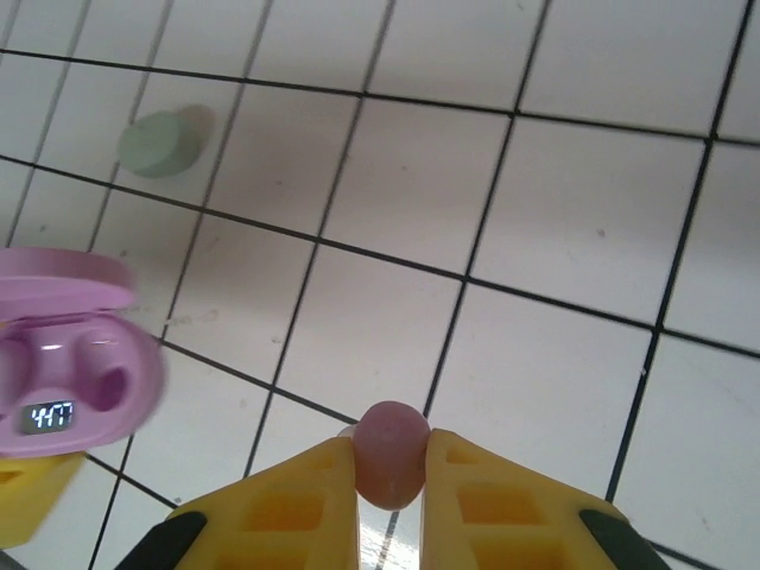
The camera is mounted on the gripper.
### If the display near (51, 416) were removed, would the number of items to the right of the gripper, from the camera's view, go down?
no

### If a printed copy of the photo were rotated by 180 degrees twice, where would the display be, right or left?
left

